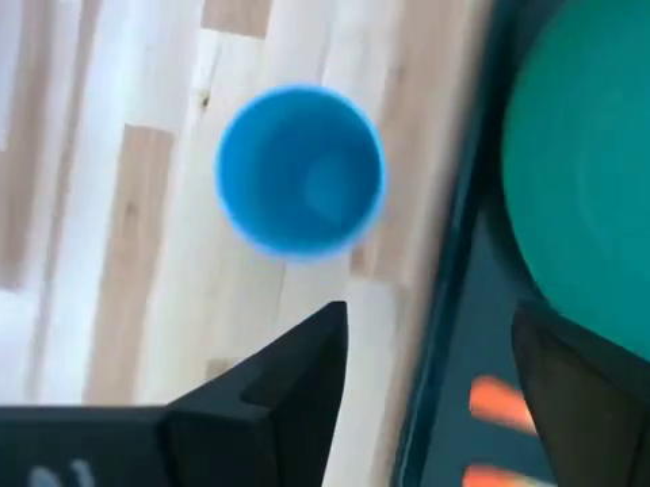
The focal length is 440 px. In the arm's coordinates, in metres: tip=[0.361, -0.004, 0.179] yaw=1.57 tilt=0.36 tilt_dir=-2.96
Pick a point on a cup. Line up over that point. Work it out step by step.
Cup: pixel (301, 171)
Where the gripper would land: (421, 269)
Offset right in the image ~ -0.083 m
Offset up in the image ~ 0.068 m
Image right, in the arm's axes = (cos(yaw), sin(yaw)) = (cos(1.57), sin(1.57)) = (0.001, 1.000)
Image up, in the arm's axes = (-sin(yaw), cos(yaw)) = (-1.000, 0.001)
Move = offset right * image right + offset up * image up = -0.083 * (0.001, 1.000) + 0.068 * (-1.000, 0.001) = (-0.068, -0.083) m
Target = tip + move = (0.361, -0.004) + (-0.068, -0.083) = (0.293, -0.087) m
Distance to move = sqrt((-0.068)**2 + (-0.083)**2) = 0.107 m
Lined up before the move (within 0.02 m)? 0.107 >= 0.02, so no
